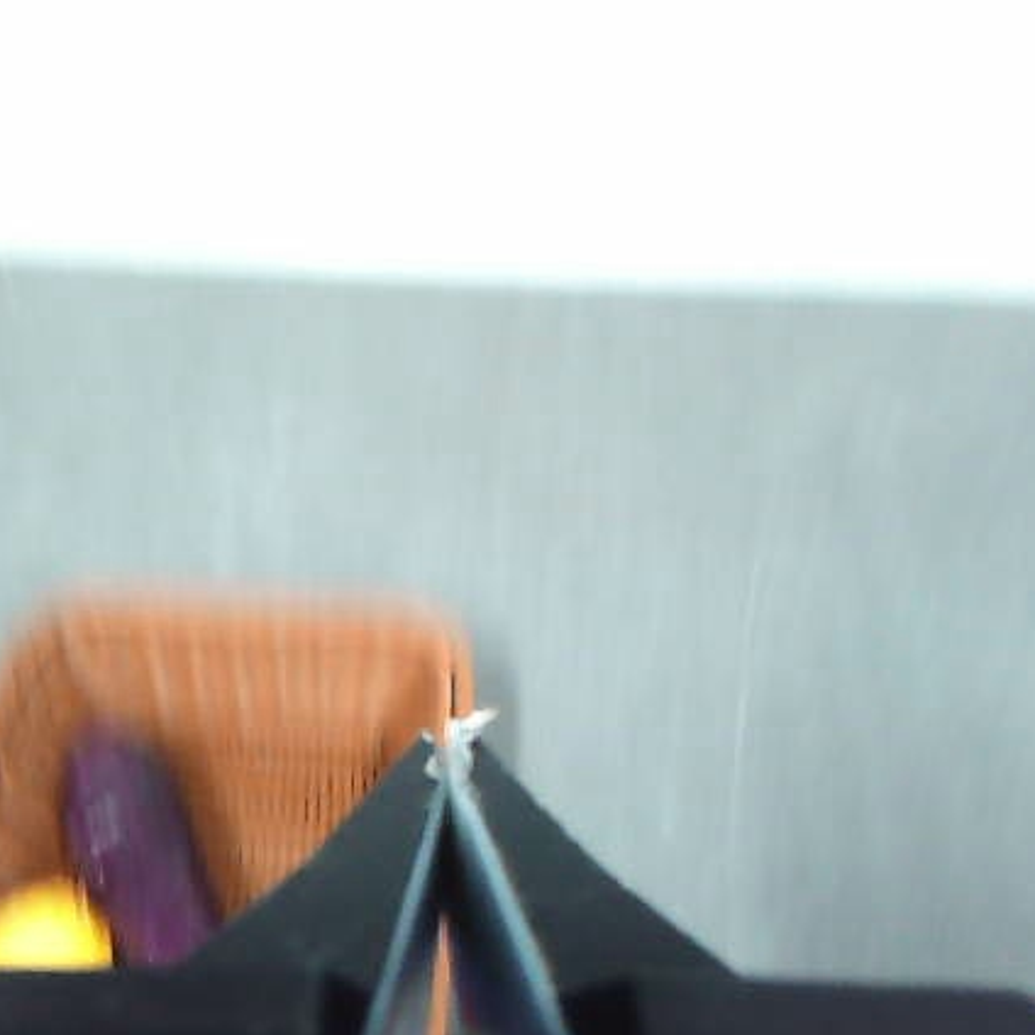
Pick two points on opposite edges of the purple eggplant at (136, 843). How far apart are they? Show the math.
Actual size ~ 4.4 cm
Opposite edges: (74, 864), (190, 826)
Size in pixels = sqrt((190 - 74)**2 + (864 - 826)**2) = 122 px
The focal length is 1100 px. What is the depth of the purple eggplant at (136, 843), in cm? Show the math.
Distance from the camera = focal length * actual size / size in pixels = 1100 * 4.4 / 122 = 39.7 cm
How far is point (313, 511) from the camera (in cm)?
59.1
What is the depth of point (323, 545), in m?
0.57
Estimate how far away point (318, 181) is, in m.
0.69
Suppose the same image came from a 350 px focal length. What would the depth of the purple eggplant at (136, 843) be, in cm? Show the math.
Distance from the camera = focal length * actual size / size in pixels = 350 * 4.4 / 122 = 12.6 cm
